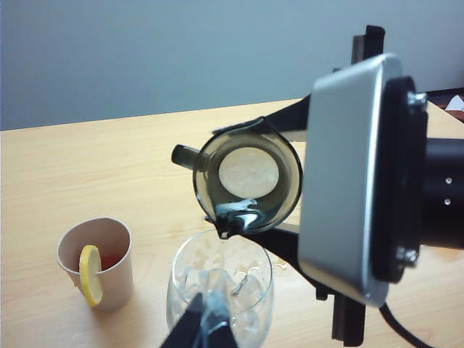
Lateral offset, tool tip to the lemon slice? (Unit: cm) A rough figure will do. left 13
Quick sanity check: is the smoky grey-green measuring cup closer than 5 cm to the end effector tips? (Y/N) N
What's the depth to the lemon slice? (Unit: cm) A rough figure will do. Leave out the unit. 30
